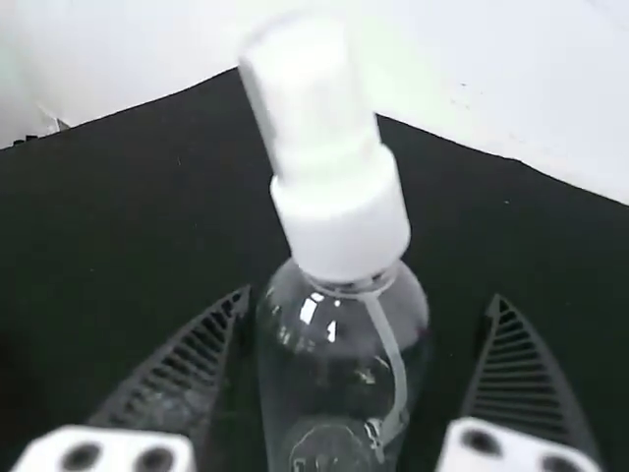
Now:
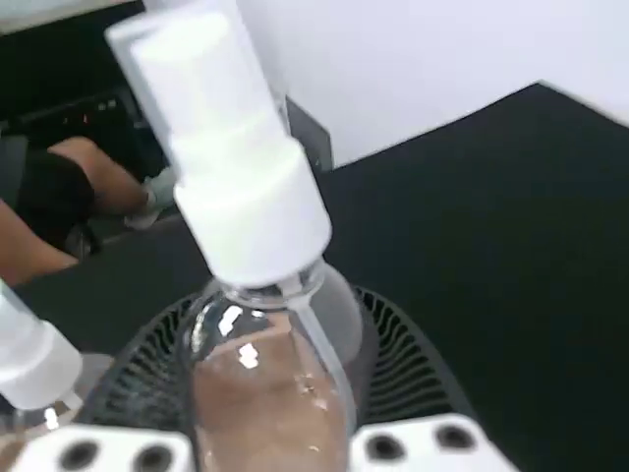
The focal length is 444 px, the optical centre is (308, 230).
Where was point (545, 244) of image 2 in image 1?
[229, 191]
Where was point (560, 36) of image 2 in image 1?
[259, 24]
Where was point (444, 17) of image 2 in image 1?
[168, 15]
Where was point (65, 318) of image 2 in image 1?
out of view
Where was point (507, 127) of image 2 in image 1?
[213, 101]
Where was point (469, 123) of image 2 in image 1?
[178, 100]
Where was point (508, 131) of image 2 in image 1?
[214, 104]
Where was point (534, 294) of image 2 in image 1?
[210, 234]
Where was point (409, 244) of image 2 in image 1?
[91, 209]
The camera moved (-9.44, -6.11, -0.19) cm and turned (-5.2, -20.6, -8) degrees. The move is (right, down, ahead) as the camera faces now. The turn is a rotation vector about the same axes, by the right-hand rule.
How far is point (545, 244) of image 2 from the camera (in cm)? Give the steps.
Same point in image 1: (229, 191)
Lens distortion: small
Without the rotation = (229, 191) rotated by (5.2, 20.6, 8) degrees = (399, 150)
Parallax in x = 399 - 545 = -146 px
Pixels from centre = 399 - 308 = 91 px
Depth = (focal length · move right - pixels from centre · move ahead) / parallax = (444 · (-9.44) - 91 · (-0.19)) / (-146) = (-4191.36 - (-17.29)) / (-146) = -4174.07 / (-146) = 28.6 cm
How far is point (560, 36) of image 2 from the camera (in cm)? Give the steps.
Same point in image 1: (259, 24)
Lens distortion: small
Without the rotation = (259, 24) rotated by (5.2, 20.6, 8) degrees = (458, -30)
Parallax in x = 458 - 560 = -102 px
Pixels from centre = 458 - 308 = 150 px
Depth = (focal length · move right - pixels from centre · move ahead) / parallax = (444 · (-9.44) - 150 · (-0.19)) / (-102) = (-4191.36 - (-28.5)) / (-102) = -4162.86 / (-102) = 40.8 cm
